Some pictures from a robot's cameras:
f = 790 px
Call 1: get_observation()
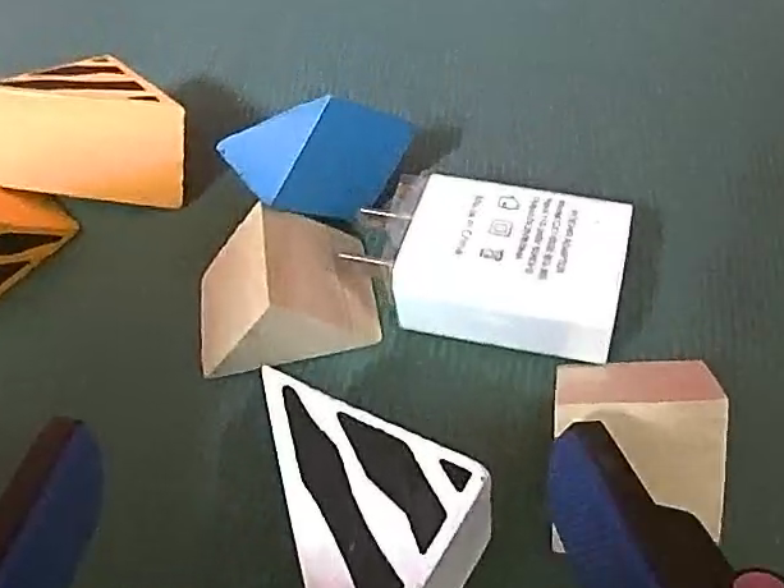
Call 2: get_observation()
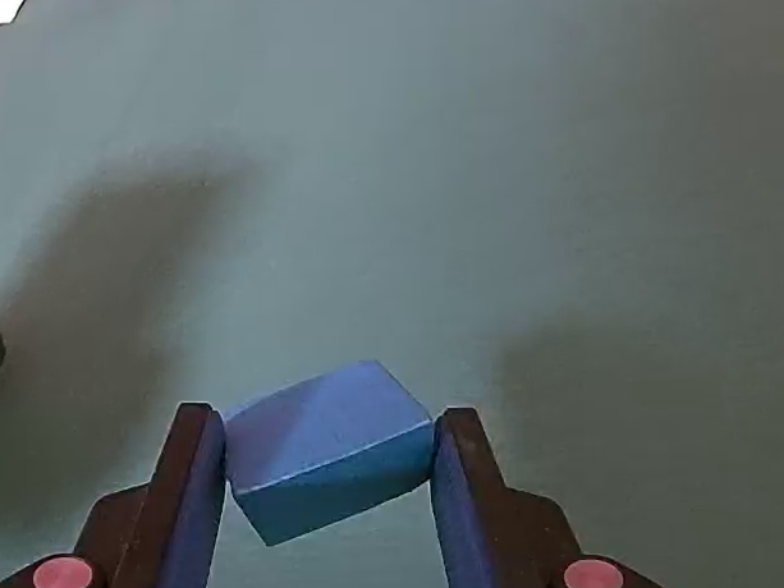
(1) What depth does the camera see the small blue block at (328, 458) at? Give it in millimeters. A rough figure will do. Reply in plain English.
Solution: It's roughly 109 mm from the lens.
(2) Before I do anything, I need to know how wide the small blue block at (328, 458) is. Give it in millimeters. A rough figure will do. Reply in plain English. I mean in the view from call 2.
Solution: Close to 31 mm.
